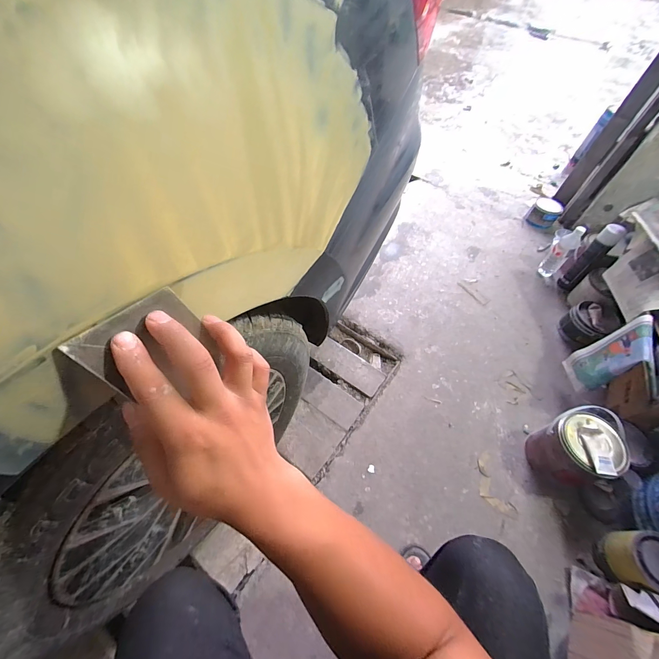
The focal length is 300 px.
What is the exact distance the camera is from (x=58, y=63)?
15.5 centimetres

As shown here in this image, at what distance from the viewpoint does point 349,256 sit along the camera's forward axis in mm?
532

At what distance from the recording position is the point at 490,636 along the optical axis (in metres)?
0.333

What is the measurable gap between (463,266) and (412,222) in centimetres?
35.1

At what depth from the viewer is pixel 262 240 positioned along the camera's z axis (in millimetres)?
300

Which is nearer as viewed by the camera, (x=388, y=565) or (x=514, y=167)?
(x=388, y=565)

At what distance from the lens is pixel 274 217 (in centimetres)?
30.5

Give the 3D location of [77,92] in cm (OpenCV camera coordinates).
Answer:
(-13.6, -12.8, 16.3)

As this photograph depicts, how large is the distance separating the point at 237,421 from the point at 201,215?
0.159 m

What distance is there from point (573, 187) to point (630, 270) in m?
0.813

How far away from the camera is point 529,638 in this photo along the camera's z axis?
327 mm

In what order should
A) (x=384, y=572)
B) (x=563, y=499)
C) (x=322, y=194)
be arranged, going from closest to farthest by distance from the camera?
(x=384, y=572) < (x=322, y=194) < (x=563, y=499)

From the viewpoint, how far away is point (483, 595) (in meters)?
0.349

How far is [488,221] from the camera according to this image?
5.071ft

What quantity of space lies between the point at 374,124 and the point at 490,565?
60.3 centimetres

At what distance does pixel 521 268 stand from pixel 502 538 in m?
1.054

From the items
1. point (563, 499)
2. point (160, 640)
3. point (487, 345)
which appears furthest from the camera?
point (487, 345)

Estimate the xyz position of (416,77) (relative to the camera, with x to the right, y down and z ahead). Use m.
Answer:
(0.156, -0.451, 0.543)

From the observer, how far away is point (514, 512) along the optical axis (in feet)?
2.594

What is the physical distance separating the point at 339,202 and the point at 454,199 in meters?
1.503

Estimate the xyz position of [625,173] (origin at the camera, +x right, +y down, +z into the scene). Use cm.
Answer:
(119.2, -63.0, 122.4)

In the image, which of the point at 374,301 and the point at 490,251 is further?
the point at 490,251

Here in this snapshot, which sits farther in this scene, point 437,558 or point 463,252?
point 463,252
